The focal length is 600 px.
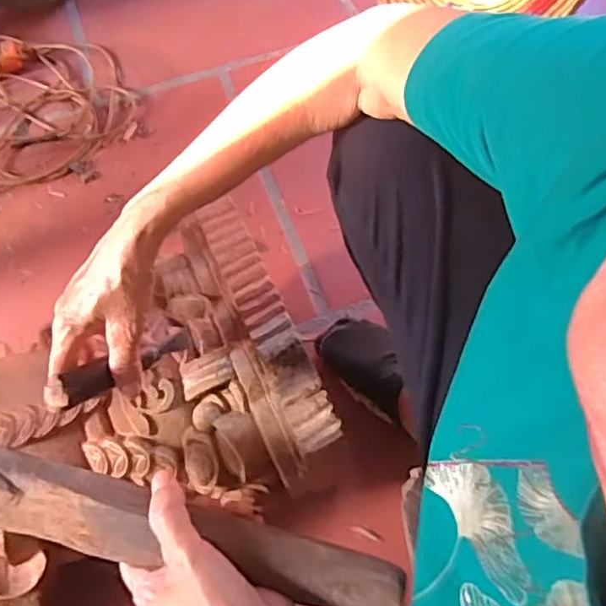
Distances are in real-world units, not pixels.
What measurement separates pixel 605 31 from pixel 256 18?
3.086 ft

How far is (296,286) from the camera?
2.761ft

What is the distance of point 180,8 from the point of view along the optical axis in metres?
1.074

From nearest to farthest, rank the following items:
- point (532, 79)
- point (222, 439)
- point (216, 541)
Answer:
1. point (532, 79)
2. point (216, 541)
3. point (222, 439)

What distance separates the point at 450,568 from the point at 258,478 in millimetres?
238

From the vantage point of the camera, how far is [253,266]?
0.599 metres

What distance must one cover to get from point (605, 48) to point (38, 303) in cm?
77.9

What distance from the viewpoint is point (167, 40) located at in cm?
100.8

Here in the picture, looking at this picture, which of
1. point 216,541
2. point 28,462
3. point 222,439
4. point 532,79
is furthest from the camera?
point 222,439

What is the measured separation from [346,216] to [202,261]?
216mm

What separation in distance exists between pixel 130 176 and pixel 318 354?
414 mm

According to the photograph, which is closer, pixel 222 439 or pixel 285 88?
pixel 285 88

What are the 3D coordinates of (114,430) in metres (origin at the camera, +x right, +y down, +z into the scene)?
(-0.168, 0.106, 0.564)

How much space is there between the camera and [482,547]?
354mm

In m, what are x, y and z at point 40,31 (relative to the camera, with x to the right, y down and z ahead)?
(-0.521, -0.538, 1.090)

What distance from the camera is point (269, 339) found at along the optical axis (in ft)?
1.858

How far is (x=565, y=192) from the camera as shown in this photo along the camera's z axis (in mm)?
243

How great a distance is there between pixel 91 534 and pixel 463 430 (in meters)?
0.254

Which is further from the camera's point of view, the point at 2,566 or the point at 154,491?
the point at 2,566

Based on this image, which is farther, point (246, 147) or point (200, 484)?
point (200, 484)

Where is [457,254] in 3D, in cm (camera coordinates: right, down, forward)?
(10.7, -3.7, 41.7)

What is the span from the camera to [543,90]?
255mm

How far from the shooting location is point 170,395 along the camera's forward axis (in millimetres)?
565
